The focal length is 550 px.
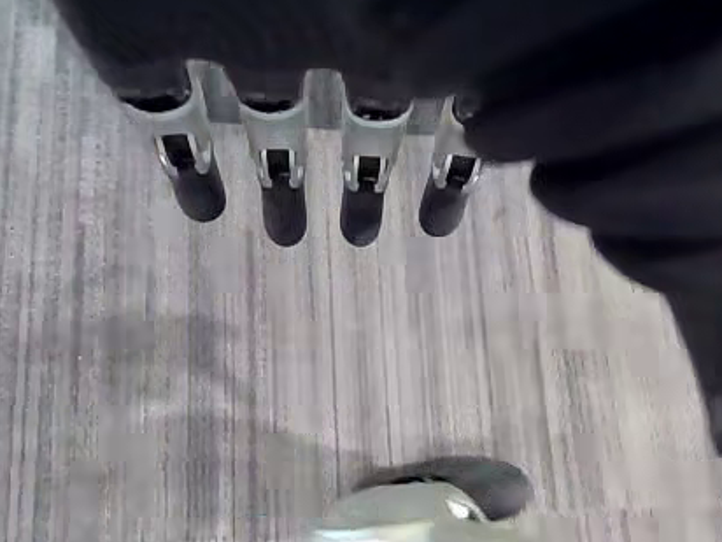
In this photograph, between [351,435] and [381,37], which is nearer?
[381,37]

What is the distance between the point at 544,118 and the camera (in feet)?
0.229

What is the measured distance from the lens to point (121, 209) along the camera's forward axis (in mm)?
593

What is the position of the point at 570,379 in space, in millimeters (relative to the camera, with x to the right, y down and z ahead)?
(233, 123, 613)

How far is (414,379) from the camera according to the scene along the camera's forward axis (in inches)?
23.16

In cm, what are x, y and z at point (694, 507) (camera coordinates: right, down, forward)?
(36.7, 26.1, 59.0)

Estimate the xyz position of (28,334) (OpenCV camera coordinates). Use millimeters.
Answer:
(-342, 65, 546)

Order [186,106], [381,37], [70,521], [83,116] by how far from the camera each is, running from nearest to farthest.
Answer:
[381,37], [186,106], [70,521], [83,116]

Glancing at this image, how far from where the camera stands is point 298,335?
0.584 meters

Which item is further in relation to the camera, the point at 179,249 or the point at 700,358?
the point at 179,249

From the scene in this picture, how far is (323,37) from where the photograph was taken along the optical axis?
0.079 m

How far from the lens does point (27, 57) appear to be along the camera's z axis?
621mm

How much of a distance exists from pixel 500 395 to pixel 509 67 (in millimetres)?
570

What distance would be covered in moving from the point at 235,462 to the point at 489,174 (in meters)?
0.432

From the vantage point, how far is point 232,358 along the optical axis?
0.567 m

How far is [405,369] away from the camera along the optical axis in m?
0.590

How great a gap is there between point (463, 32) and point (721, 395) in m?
0.086

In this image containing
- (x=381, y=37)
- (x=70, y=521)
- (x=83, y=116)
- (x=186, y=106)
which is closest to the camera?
(x=381, y=37)

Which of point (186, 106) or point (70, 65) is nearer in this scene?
point (186, 106)

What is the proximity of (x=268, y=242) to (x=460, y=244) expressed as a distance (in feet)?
0.706

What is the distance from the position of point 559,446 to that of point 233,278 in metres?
0.400

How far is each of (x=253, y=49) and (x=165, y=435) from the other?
0.529 m

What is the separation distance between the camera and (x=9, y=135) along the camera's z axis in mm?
597
